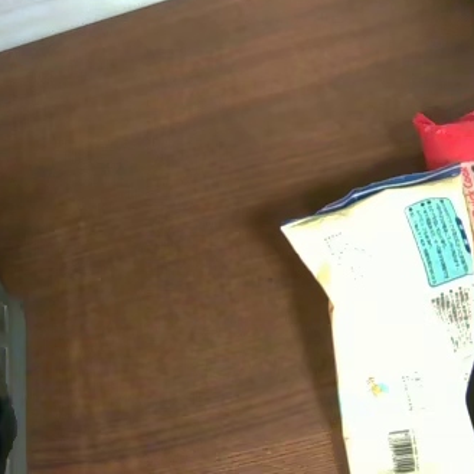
Query: What left-right and up-down translation of the end effector aligns it with the barcode, leaving depth alone in cm?
Result: 10.6 cm right, 19.2 cm down
Query: Robot, how far are your fingertips from the small packet @ x=381, y=245 in cm?
Result: 25.0 cm
